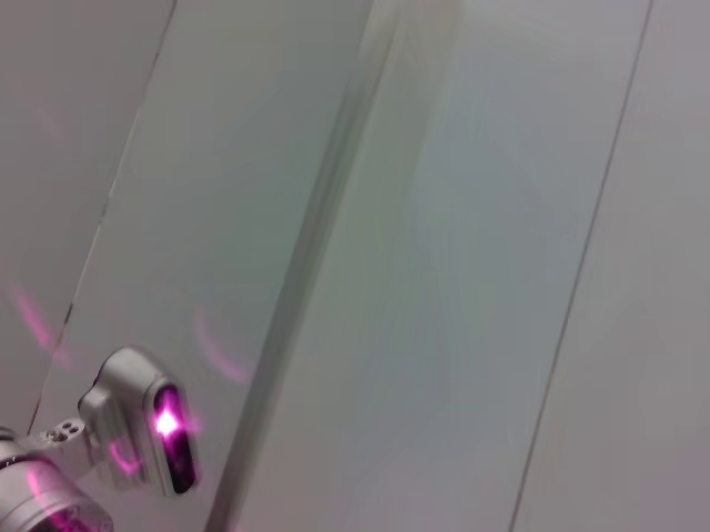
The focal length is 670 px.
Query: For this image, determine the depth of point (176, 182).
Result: approx. 1162 millimetres
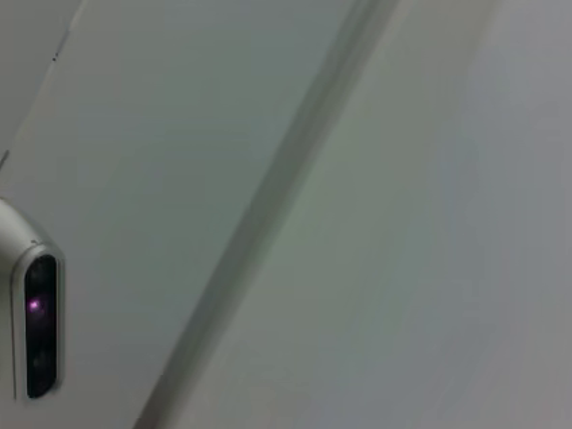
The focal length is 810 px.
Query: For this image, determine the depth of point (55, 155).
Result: approx. 1060 millimetres
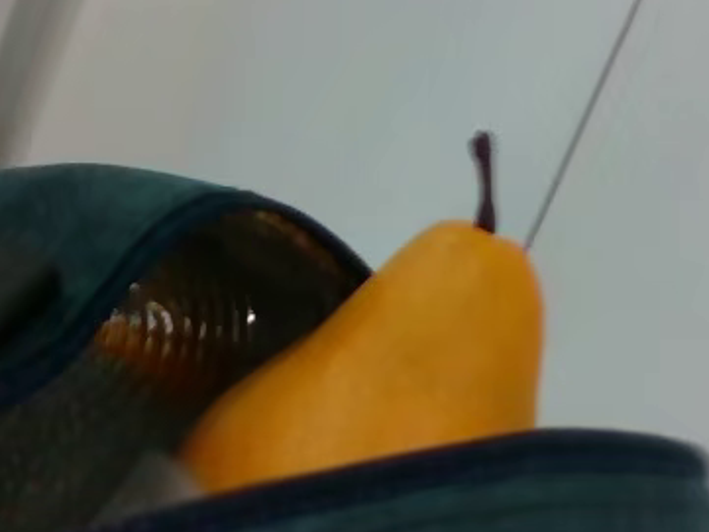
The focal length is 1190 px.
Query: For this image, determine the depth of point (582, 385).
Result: approx. 425 millimetres
